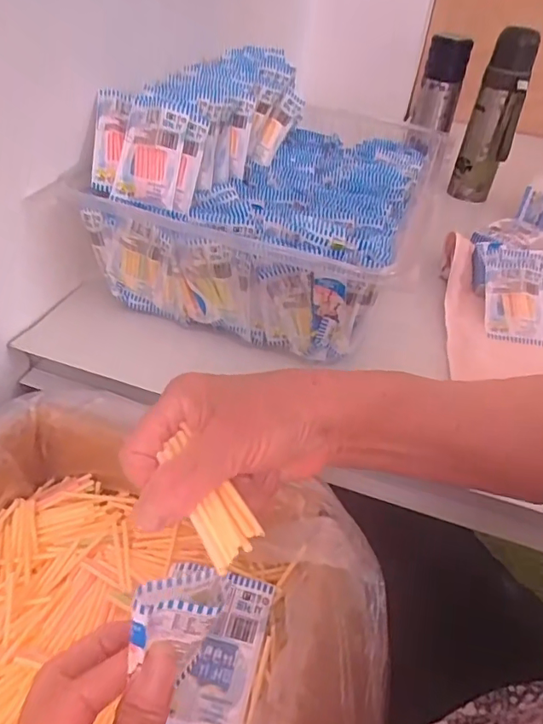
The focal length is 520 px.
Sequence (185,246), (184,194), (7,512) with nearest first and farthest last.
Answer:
(7,512), (185,246), (184,194)

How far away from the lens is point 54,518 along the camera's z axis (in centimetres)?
42.5

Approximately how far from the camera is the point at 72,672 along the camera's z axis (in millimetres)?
248

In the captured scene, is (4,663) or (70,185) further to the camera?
(70,185)

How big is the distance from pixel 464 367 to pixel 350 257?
17.1 centimetres

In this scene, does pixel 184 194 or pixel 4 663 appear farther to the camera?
pixel 184 194

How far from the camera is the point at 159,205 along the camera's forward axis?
0.513m

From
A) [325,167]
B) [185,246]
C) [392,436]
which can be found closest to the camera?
[392,436]

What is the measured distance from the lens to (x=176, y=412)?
26.0 cm

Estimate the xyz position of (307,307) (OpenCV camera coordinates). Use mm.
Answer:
(32, -49, 470)

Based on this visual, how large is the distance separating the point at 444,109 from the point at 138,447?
820 millimetres

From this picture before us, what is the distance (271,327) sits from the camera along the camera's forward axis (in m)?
0.507

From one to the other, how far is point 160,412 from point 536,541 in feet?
1.150

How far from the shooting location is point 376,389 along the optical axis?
0.877 ft

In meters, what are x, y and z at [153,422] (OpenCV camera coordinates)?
(-0.058, 0.030, 0.256)

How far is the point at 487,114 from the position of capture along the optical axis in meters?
0.815

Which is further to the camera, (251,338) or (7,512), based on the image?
(251,338)

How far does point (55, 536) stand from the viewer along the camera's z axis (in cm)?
41.5

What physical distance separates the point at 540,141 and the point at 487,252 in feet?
2.785

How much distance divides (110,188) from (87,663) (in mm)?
423

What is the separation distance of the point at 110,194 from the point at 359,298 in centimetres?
27.2

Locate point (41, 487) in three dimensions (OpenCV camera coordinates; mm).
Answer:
(-199, 108, 453)

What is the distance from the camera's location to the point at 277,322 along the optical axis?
49.9cm
